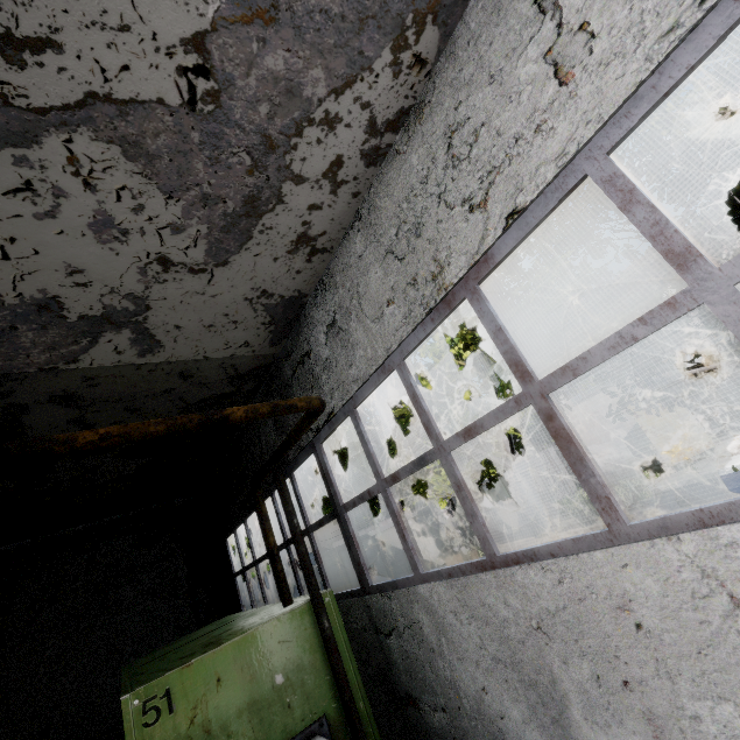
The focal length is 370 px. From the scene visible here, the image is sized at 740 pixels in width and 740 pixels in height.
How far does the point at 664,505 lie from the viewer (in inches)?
571

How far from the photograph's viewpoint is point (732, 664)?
225 centimetres

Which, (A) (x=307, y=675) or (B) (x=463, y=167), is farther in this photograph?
(A) (x=307, y=675)

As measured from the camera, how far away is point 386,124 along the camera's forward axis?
388 centimetres

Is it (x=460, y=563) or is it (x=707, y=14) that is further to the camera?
(x=460, y=563)

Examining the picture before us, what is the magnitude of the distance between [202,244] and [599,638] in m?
5.28

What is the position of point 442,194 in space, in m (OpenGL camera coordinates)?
(0.71, 1.72, -3.64)

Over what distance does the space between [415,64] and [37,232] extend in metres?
3.84

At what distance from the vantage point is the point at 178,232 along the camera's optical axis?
403 centimetres

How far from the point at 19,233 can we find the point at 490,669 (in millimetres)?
6142

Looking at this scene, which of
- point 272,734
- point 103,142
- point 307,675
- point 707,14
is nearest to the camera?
point 707,14

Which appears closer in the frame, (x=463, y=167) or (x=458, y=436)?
(x=463, y=167)

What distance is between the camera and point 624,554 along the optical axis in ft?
8.75

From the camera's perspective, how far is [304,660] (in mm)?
3801

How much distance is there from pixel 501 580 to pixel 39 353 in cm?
601

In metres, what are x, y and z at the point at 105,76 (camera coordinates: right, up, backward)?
(-1.92, 2.13, -2.71)

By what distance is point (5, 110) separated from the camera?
8.71ft

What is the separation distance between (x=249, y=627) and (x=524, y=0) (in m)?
6.17

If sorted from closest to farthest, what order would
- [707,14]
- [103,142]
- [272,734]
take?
[707,14] < [103,142] < [272,734]

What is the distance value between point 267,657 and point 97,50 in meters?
5.23

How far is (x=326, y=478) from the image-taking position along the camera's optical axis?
20.2 feet

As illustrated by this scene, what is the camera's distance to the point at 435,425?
4121mm

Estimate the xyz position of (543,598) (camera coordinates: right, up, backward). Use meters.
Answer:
(1.49, -1.96, -3.20)
